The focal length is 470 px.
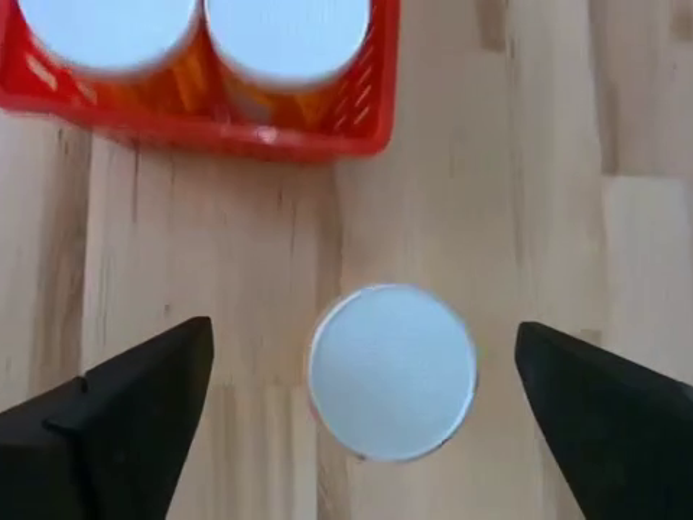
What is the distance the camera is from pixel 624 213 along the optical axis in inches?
8.49

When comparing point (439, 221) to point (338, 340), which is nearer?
point (338, 340)

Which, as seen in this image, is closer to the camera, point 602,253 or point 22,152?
point 22,152

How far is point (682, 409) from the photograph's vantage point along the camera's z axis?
0.222 feet

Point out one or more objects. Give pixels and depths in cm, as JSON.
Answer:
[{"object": "white cap", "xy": [391, 371], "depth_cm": 12.1}]

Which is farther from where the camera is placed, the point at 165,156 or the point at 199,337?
the point at 165,156

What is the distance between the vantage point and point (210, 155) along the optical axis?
18.5cm

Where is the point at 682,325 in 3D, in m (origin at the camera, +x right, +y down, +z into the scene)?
(0.150, 0.030, 0.213)

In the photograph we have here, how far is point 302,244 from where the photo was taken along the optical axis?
0.615ft

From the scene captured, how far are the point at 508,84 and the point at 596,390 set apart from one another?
16.9 cm

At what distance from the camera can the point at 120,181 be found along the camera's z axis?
0.18m

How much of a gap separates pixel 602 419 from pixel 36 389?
0.581ft

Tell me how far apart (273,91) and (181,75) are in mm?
28

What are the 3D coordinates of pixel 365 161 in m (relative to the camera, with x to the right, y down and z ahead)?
(0.008, -0.041, 0.197)

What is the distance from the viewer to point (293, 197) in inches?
7.45

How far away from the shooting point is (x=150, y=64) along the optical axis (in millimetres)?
119

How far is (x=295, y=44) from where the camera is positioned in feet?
0.41

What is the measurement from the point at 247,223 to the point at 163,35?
0.08 meters
